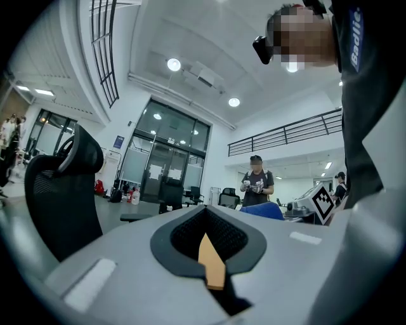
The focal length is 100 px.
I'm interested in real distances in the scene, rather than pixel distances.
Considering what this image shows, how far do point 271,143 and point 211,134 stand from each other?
2.887 metres

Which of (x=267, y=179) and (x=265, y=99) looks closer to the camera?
(x=267, y=179)

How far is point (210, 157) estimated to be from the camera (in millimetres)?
4688

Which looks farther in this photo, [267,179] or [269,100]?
[269,100]

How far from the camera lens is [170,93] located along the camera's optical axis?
3.650 meters

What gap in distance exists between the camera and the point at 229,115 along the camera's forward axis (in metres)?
5.315

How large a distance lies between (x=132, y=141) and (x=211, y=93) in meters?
3.926

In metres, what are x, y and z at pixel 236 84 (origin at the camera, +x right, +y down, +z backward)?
(1.396, -3.277, -3.432)

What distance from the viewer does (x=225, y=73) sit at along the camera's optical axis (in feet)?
10.232

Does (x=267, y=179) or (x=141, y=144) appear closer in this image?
(x=267, y=179)

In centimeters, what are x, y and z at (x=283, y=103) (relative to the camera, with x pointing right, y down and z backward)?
(338.8, -235.9, -302.8)

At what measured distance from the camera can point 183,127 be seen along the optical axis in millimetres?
4536

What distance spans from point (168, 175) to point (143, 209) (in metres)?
1.655

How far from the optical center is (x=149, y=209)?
2.519m

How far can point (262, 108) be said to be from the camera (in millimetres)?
3866

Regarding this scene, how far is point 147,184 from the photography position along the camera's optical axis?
3289 millimetres

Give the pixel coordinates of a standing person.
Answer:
(256, 186)

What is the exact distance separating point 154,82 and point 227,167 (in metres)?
5.344
